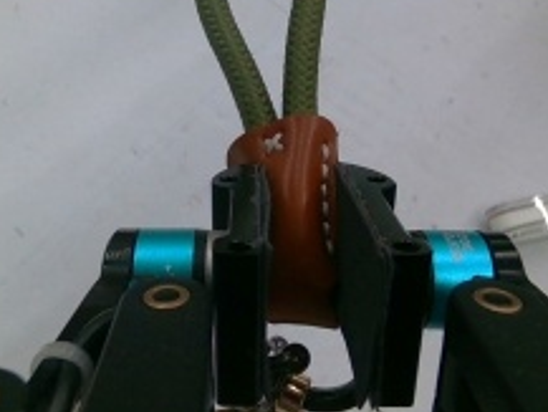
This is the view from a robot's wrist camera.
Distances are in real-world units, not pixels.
A straight line from point 54,120 to point 536,41 would be 29 centimetres long.
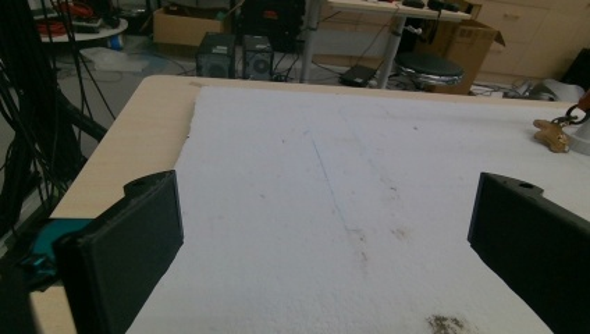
A straight line from point 60,43 to point 430,247 would be 278 centimetres long.
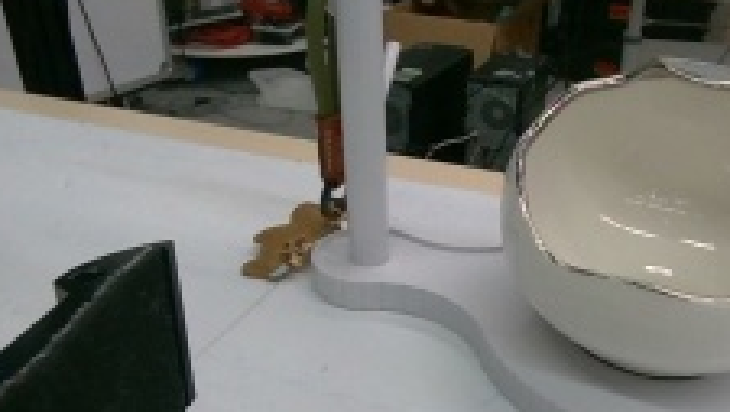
A straight line from point 293,17 to point 601,387 would be 290 centimetres long.
